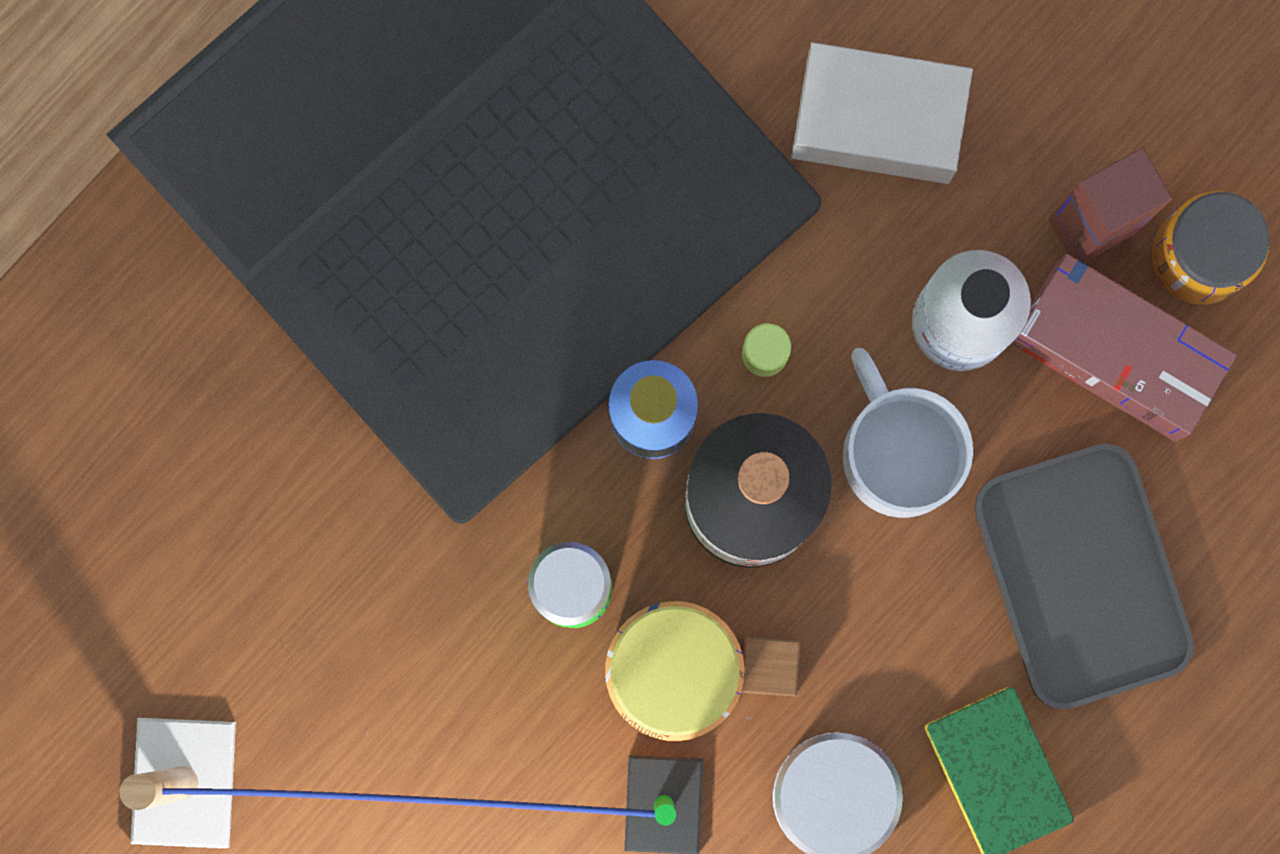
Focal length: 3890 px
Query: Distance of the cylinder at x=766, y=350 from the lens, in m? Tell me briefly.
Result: Somewhere near 2.57 meters.
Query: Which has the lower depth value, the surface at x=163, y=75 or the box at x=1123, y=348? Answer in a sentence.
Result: It's the box at x=1123, y=348.
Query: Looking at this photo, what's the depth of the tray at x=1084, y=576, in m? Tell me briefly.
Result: 2.61 meters.
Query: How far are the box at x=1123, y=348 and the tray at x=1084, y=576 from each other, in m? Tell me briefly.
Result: Roughly 0.17 meters.
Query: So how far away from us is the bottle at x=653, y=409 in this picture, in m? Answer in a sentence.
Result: The bottle at x=653, y=409 sits about 2.46 meters away.
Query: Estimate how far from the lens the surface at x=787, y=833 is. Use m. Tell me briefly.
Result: 2.57 meters, roughly.
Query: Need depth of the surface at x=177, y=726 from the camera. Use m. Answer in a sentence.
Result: It's 2.60 meters away.
